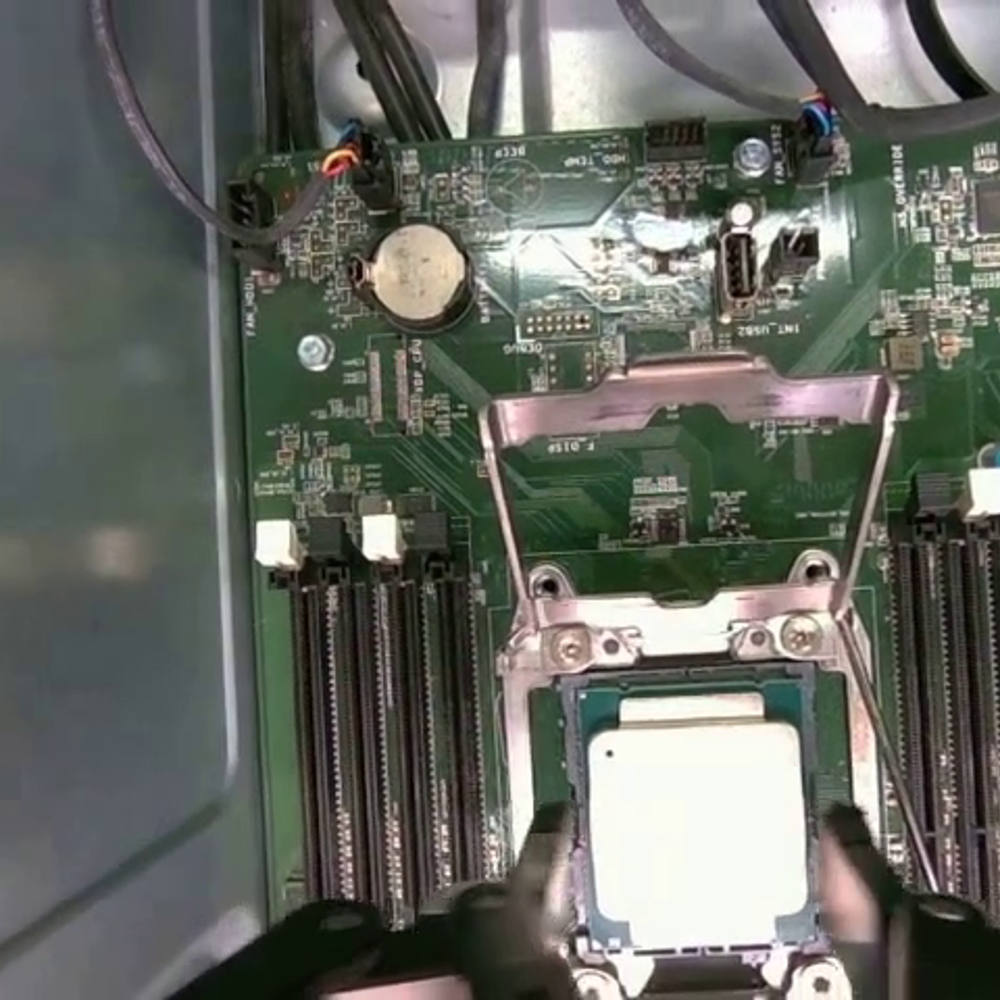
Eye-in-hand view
> How wide must the gripper open to fit around the thin silver-topped square cpu?
1. 0.042 m
2. 0.091 m
1
> Who's closer to the camera, the silver sheet-metal cpu cover or the thin silver-topped square cpu?
1. the thin silver-topped square cpu
2. the silver sheet-metal cpu cover
2
> Quick check: how far is the thin silver-topped square cpu at (696, 815) from the silver sheet-metal cpu cover at (682, 380)?
1. 0.027 m
2. 0.092 m
3. 0.050 m
4. 0.168 m
2
